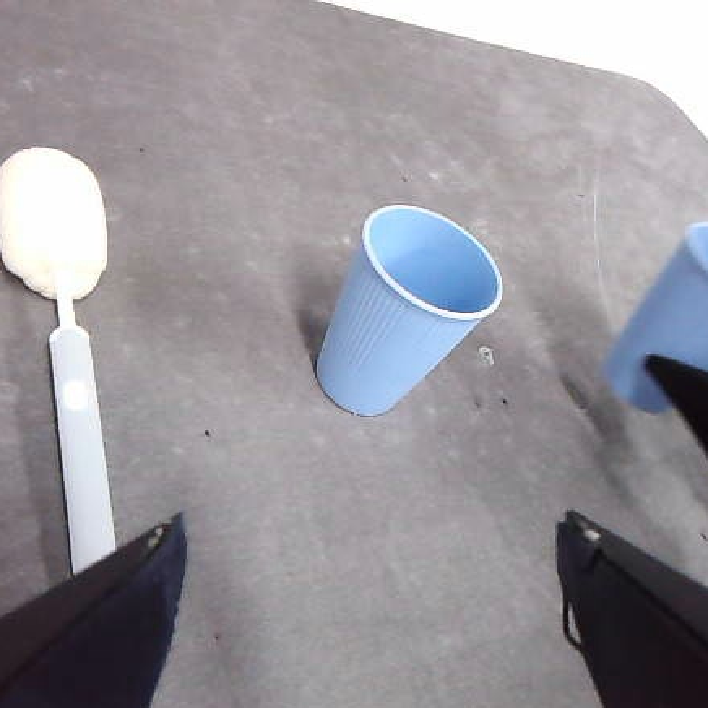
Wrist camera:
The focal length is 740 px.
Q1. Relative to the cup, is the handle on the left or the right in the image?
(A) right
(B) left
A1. B

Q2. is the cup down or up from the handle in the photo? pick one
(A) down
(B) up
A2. B

